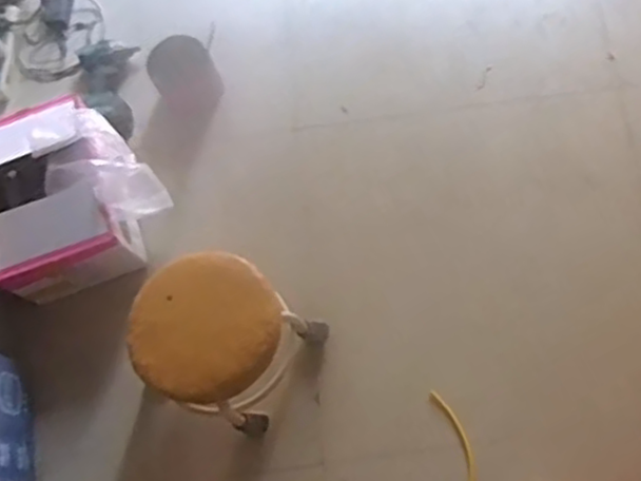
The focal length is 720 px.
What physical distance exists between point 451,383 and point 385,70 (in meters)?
0.811

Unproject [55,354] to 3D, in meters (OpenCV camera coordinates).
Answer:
(-0.550, 0.243, 1.585)

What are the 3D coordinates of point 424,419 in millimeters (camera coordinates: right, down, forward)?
(219, 377, 1478)

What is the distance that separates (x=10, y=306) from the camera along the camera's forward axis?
157.8 cm

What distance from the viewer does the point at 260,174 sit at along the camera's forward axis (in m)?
1.730

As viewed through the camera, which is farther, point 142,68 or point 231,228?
point 142,68

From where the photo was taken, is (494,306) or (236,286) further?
(494,306)

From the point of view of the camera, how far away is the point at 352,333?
5.097ft

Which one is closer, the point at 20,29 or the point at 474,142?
the point at 474,142

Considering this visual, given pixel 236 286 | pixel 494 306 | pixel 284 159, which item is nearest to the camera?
pixel 236 286

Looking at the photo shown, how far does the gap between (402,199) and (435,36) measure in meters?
0.448

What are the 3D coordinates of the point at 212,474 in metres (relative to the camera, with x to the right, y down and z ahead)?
(-0.216, 0.477, 1.480)

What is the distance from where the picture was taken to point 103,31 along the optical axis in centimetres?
195.2

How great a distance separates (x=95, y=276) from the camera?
62.78 inches

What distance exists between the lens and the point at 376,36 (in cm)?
186.6

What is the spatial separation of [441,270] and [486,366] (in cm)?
23.9

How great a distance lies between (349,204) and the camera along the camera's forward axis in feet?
5.533

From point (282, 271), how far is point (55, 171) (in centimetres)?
51.1

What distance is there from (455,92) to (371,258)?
48.2 cm

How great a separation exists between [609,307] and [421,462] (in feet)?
1.803

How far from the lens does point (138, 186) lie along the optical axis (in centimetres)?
160.7

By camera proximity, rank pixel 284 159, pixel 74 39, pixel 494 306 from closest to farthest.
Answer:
pixel 494 306 < pixel 284 159 < pixel 74 39

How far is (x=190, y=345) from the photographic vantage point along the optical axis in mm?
1346
